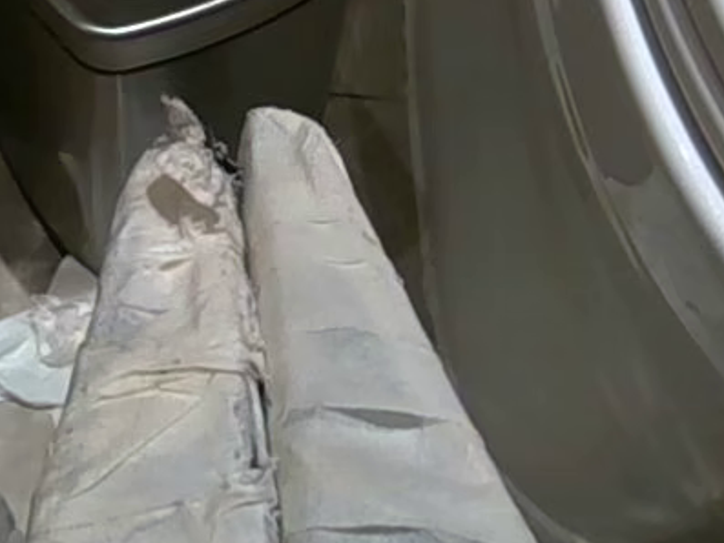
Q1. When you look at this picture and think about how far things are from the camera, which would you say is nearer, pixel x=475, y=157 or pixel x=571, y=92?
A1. Pixel x=571, y=92.

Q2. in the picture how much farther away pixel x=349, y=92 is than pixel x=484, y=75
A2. 14.4 centimetres.

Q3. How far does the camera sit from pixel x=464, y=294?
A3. 79.3 centimetres.

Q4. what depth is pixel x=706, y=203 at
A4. 39.7 centimetres.

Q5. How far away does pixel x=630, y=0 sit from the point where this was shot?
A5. 43.2 centimetres.

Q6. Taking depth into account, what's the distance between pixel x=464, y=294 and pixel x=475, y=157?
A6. 8.8 centimetres.

